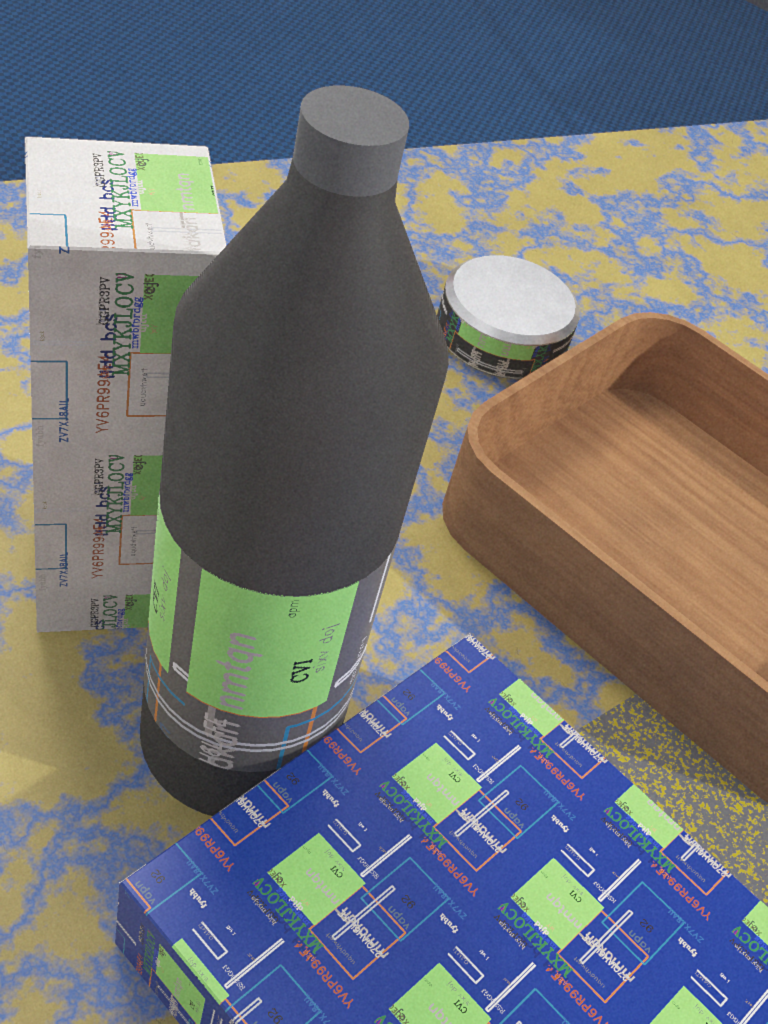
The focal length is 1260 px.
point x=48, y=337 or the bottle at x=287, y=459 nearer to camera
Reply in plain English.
The bottle at x=287, y=459 is in front.

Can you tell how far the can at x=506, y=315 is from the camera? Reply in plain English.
That's 75.5 cm.

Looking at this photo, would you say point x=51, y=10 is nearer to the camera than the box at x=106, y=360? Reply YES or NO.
NO

